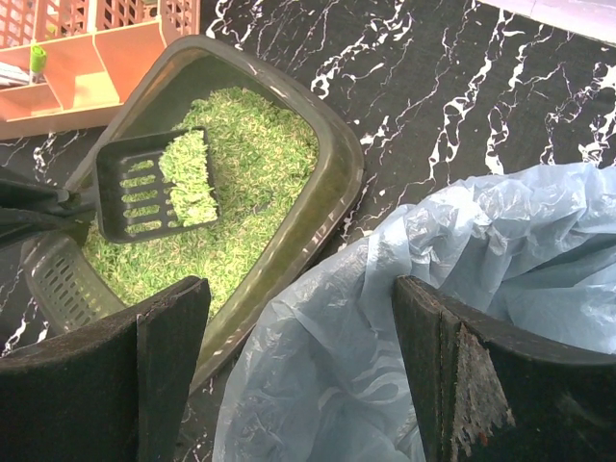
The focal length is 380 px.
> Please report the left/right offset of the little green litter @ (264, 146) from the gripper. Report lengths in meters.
left: 0.038 m
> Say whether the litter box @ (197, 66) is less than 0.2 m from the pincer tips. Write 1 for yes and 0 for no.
0
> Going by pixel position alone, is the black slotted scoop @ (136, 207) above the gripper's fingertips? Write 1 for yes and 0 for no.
1
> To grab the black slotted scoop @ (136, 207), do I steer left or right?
left
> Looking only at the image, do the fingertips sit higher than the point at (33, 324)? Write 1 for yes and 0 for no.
1
